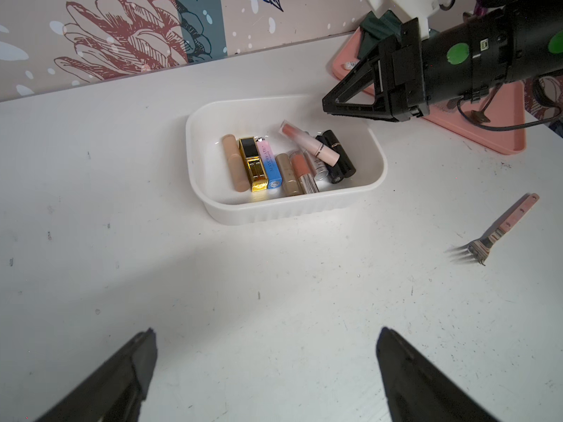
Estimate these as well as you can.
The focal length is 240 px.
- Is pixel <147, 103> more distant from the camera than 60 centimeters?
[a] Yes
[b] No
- [b] No
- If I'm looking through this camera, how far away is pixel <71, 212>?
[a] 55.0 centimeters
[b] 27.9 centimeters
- [b] 27.9 centimeters
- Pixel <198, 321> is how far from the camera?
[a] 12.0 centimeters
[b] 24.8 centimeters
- [b] 24.8 centimeters
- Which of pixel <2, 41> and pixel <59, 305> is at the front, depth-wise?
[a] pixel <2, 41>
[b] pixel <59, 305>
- [b] pixel <59, 305>
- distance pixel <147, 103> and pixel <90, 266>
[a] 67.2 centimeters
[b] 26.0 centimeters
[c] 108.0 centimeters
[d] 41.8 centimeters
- [b] 26.0 centimeters
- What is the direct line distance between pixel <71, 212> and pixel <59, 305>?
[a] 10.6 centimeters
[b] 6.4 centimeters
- [a] 10.6 centimeters
